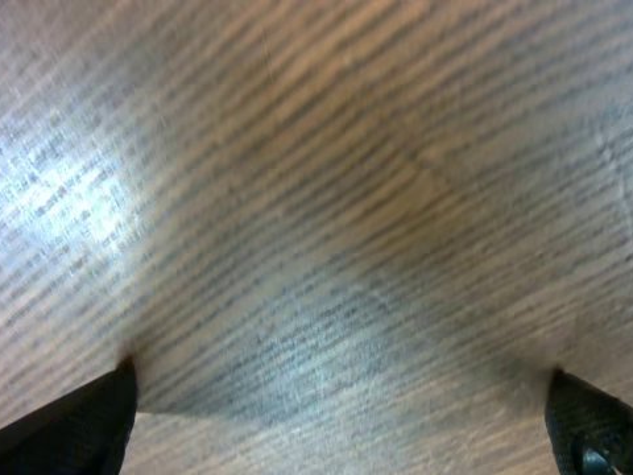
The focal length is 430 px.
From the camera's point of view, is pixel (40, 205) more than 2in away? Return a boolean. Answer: true
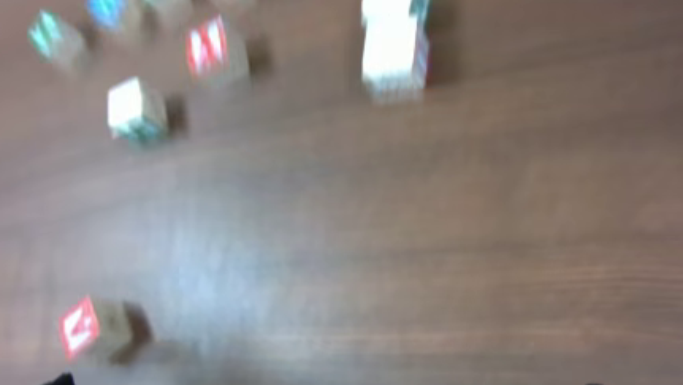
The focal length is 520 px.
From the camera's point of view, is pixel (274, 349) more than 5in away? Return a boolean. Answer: true
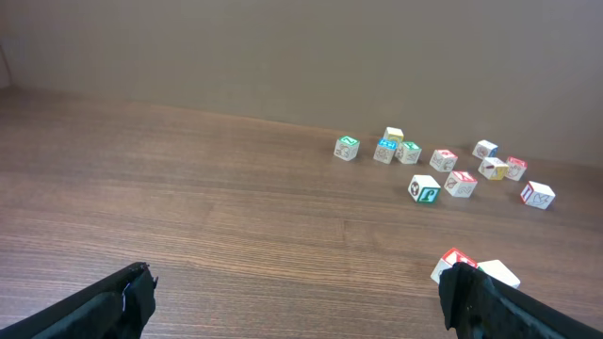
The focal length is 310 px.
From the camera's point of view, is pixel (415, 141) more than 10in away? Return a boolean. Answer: true
